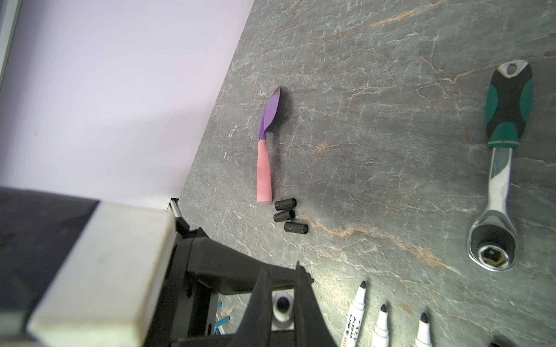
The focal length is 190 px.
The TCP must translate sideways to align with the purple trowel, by 29 millimetres to the left.
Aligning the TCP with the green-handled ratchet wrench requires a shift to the right.
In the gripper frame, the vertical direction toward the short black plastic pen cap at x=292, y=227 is down.
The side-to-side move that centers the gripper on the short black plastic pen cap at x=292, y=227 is 17 millimetres to the right.
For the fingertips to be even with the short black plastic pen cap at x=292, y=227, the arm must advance 150 millimetres.
